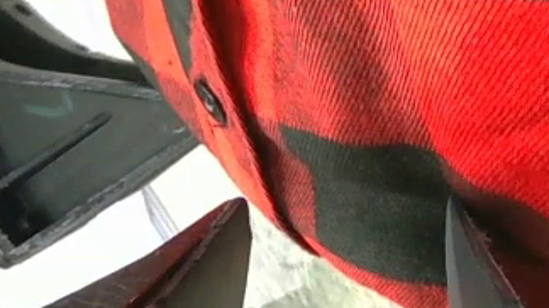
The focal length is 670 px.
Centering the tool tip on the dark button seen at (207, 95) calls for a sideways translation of 36 mm to the left.
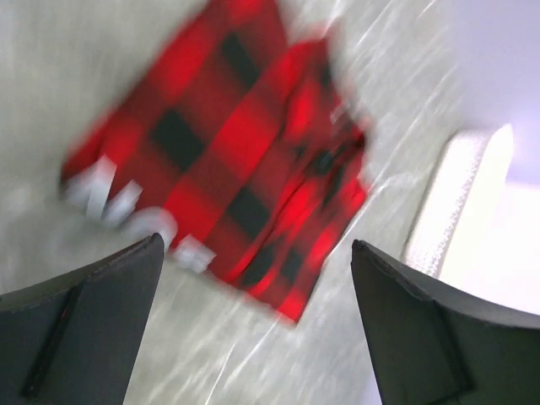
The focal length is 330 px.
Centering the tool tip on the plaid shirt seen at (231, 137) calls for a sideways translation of 21 mm to the left.
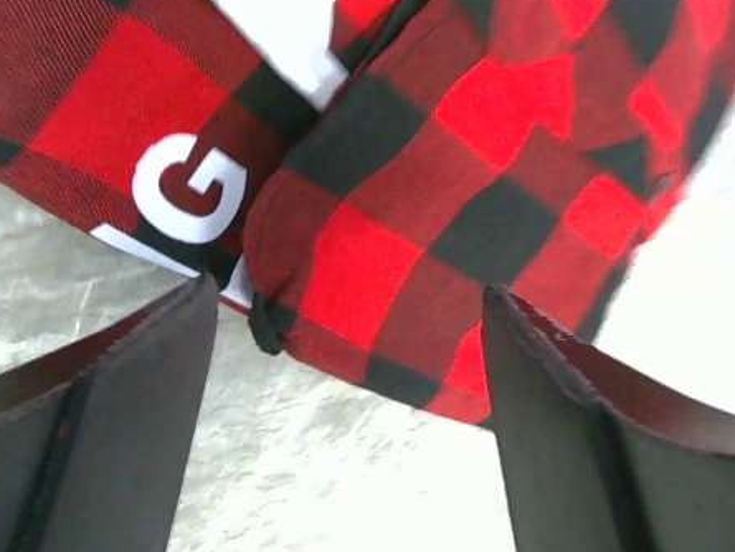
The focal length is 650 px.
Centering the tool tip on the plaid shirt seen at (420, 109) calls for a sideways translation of 19 mm to the right.
